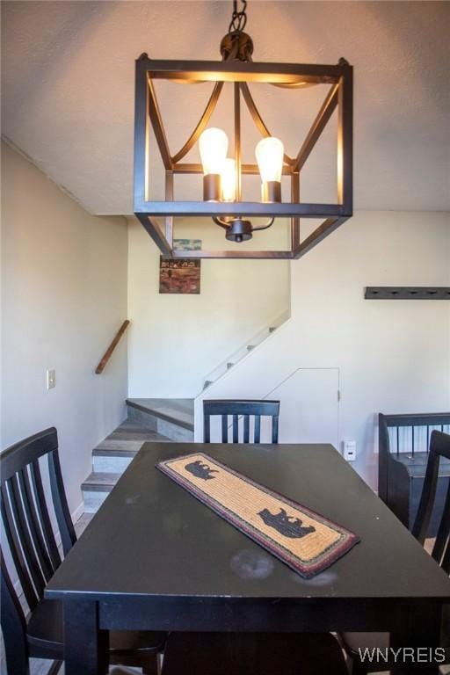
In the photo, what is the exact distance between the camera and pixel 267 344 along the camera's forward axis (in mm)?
2748

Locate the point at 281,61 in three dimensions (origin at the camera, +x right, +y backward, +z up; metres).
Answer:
(0.21, -1.23, 1.01)

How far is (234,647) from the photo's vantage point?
3.22 feet

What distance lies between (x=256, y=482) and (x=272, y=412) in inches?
25.8

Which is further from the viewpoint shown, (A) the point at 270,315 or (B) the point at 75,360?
(A) the point at 270,315

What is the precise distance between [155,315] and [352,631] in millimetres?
3316

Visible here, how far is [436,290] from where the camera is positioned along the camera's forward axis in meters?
2.72

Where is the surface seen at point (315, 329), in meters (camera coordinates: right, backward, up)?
(0.73, -2.74, 0.07)

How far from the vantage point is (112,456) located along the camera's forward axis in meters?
2.83

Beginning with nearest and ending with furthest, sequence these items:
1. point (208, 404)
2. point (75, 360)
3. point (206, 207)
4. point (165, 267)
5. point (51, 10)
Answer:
point (206, 207), point (51, 10), point (208, 404), point (75, 360), point (165, 267)

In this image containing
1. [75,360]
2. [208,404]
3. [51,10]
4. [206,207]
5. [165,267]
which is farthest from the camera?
[165,267]

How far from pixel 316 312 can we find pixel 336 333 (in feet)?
0.77

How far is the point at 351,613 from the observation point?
2.61 ft

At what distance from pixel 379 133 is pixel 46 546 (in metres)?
2.29

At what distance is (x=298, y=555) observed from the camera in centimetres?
91

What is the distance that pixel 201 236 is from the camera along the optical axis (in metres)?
3.75

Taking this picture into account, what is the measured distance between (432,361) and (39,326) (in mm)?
2927

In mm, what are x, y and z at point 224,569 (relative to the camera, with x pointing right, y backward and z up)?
(-1, -865, -596)

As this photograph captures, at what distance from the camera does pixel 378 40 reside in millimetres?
1118

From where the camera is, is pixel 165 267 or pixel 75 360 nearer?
pixel 75 360

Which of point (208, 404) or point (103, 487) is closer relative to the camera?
point (208, 404)

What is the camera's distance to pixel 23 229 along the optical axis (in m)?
1.86

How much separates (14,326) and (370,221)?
264cm
